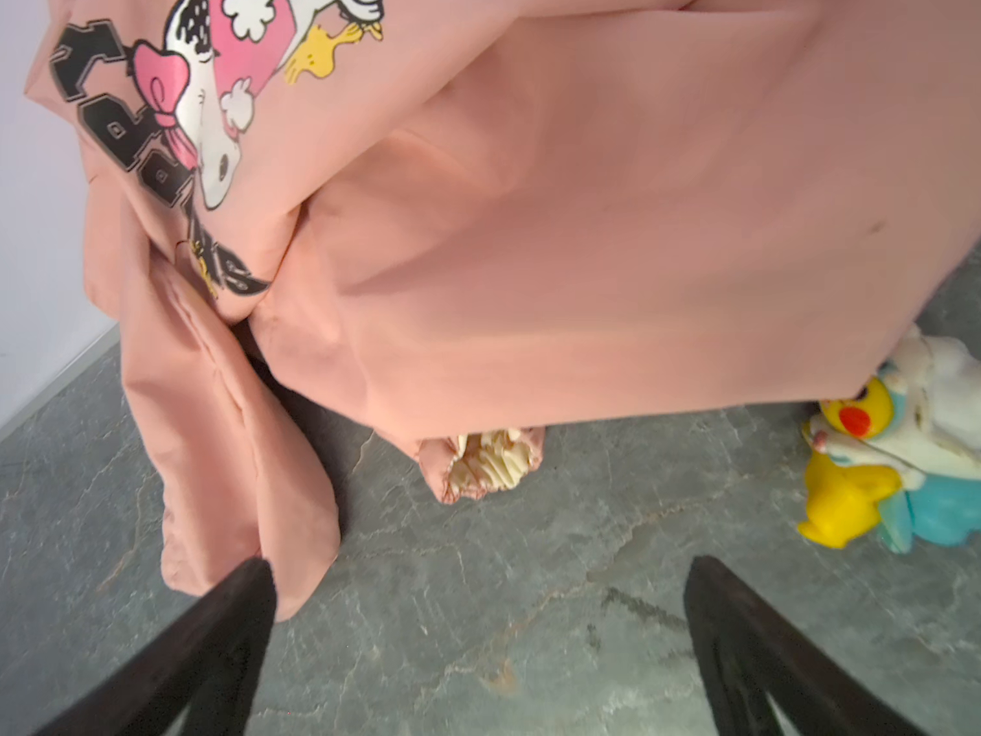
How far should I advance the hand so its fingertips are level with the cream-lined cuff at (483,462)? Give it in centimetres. 10
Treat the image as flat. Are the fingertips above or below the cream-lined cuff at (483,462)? below
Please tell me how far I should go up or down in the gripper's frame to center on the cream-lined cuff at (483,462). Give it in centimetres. 6 down
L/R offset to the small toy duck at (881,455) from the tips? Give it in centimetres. 12 right
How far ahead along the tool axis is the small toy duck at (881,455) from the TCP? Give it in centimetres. 4
